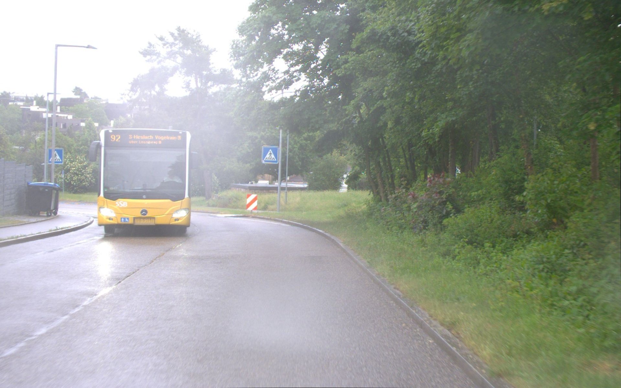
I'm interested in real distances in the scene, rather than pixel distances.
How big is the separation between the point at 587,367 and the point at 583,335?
104 centimetres

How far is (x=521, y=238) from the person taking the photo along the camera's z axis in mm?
19183

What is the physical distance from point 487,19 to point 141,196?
18.8m

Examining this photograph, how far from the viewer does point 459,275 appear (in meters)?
15.1

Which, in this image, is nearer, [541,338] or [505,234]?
[541,338]

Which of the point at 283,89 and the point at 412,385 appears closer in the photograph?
the point at 412,385

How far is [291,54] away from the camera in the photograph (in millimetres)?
36525

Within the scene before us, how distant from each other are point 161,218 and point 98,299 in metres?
17.1

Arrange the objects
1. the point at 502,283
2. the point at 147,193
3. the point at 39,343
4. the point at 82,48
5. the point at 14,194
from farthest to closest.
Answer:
the point at 82,48
the point at 14,194
the point at 147,193
the point at 502,283
the point at 39,343

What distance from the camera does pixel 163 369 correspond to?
8.77 m

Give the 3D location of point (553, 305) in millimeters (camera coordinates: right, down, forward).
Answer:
(2531, 1178, 11438)

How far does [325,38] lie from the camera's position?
35.8m

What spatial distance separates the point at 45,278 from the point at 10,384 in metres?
8.90

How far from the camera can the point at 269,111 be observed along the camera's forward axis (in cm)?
3893

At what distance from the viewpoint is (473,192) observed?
2961 cm

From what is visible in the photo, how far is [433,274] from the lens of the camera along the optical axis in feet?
51.4

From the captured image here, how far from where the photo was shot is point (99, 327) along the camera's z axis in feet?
36.7

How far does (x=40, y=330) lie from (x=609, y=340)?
5.43 meters

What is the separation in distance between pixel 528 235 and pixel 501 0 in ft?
21.2

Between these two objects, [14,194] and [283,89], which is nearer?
[283,89]

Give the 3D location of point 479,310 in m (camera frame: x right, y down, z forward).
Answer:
(1.74, 1.22, 11.26)

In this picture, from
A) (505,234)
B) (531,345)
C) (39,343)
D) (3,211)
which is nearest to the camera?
(531,345)

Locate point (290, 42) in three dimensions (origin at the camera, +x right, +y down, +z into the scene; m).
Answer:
(-0.55, -4.56, 34.43)
